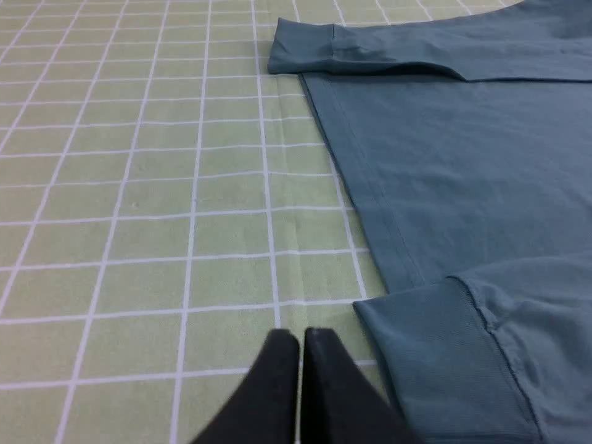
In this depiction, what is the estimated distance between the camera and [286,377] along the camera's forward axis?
0.092m

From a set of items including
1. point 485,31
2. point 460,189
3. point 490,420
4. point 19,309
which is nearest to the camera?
point 490,420

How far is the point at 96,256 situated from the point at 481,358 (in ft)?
0.700

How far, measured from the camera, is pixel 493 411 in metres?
0.242

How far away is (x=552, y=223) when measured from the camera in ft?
1.128

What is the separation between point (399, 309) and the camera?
0.931 feet

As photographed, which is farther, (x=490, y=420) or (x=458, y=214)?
(x=458, y=214)

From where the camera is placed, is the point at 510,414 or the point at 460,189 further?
the point at 460,189

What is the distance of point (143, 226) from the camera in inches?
13.34

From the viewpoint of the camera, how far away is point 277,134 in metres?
0.423

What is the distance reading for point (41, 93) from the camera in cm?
47.2

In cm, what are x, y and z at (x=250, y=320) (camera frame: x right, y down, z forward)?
(-2.3, 5.0, 28.4)

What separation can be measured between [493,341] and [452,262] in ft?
0.202

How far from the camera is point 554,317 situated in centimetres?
28.4

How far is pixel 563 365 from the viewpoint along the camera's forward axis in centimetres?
26.3

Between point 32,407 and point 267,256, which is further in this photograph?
point 267,256

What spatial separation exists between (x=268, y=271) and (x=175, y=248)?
0.058m

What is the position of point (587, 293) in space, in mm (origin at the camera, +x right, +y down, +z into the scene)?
(156, 39, 301)

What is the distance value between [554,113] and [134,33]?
40.5cm

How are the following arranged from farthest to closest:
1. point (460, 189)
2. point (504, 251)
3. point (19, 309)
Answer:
point (460, 189) → point (504, 251) → point (19, 309)

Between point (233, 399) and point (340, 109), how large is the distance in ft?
1.272

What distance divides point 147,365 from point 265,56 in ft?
1.167

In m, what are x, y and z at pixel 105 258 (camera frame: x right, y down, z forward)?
(-0.109, 0.021, 0.318)
